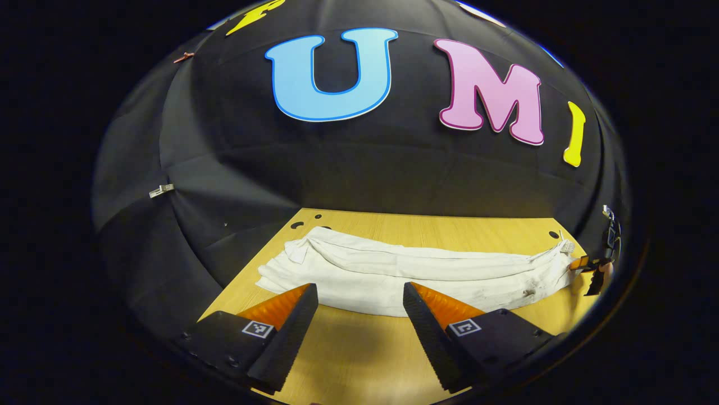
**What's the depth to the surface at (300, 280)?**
35.0 centimetres

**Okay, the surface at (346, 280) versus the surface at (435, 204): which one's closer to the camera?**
The surface at (346, 280)

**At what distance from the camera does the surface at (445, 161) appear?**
41.3 centimetres

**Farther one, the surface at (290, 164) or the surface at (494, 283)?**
The surface at (290, 164)

